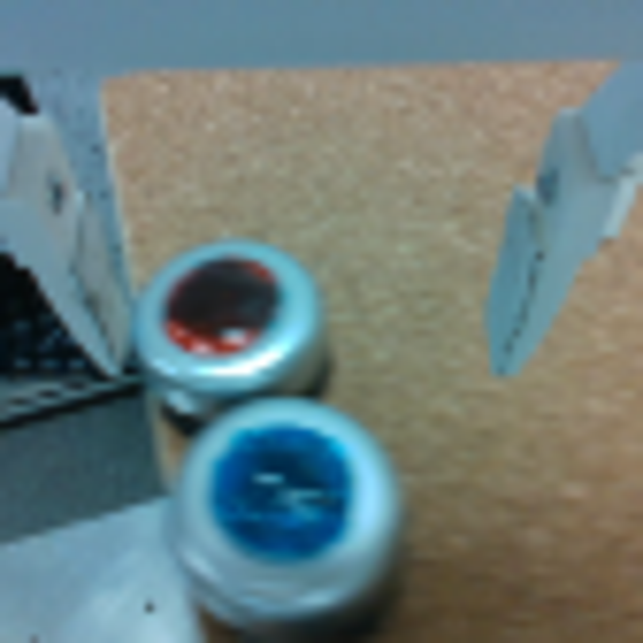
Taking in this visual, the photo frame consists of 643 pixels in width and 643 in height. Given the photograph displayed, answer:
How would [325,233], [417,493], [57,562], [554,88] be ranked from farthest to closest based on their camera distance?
[57,562] > [554,88] > [325,233] > [417,493]

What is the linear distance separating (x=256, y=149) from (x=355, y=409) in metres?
0.15

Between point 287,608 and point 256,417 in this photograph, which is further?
point 256,417

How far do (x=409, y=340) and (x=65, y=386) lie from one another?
4.272ft

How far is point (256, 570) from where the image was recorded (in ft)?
0.73

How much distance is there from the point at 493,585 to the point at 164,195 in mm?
225

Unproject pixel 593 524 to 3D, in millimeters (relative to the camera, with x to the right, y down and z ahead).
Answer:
(84, 64, 259)

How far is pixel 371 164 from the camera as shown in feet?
1.22

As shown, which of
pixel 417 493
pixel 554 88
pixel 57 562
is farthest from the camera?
pixel 57 562

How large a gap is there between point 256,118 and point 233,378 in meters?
0.18

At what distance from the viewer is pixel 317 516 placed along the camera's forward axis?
225mm

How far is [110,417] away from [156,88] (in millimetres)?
1337

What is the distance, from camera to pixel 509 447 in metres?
0.28

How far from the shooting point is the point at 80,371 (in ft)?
5.23

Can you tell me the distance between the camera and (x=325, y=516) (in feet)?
0.74

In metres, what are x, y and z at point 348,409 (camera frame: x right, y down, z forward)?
(0.007, 0.032, 0.293)

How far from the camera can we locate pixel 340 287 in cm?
32.9

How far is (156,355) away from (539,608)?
14.5cm

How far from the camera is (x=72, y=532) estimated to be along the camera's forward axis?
0.79 m

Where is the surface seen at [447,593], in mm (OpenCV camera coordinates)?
(36, 83, 249)

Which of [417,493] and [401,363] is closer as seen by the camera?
[417,493]

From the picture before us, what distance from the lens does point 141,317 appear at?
28.1 centimetres

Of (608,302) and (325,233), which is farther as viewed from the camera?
(325,233)
